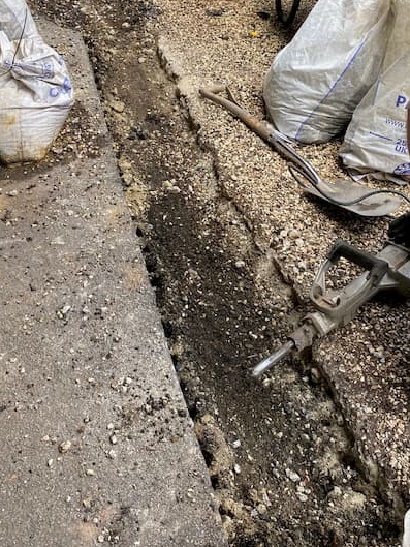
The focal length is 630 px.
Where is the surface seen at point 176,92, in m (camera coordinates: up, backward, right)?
(1.05, -3.59, -0.17)

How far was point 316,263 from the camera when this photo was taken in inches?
101

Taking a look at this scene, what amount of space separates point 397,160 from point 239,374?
1308 mm

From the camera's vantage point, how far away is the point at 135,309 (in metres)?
2.37

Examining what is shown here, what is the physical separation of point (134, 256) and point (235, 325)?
0.49 meters

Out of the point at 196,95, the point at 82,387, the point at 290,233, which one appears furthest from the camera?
the point at 196,95

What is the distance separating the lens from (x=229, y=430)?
218 centimetres

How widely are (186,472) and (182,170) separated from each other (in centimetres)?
164

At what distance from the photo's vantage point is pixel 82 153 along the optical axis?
3075mm

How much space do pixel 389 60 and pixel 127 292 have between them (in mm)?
1595

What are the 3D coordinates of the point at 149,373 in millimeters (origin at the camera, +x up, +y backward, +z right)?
(-338, -2173, -190)

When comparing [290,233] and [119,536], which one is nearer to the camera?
[119,536]

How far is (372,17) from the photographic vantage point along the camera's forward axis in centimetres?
282

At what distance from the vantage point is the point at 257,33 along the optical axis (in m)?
4.02

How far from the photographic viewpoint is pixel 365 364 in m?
2.22

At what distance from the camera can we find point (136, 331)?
230 centimetres

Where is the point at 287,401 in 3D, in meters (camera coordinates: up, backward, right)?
(-0.44, -2.26, 0.29)

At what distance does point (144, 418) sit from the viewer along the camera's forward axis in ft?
6.75

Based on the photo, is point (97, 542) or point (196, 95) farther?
point (196, 95)

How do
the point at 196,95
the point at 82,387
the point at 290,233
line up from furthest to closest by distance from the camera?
the point at 196,95
the point at 290,233
the point at 82,387

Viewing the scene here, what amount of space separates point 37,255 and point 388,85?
1.71 metres

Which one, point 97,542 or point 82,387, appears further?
point 82,387

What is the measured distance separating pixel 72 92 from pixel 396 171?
1.63 meters
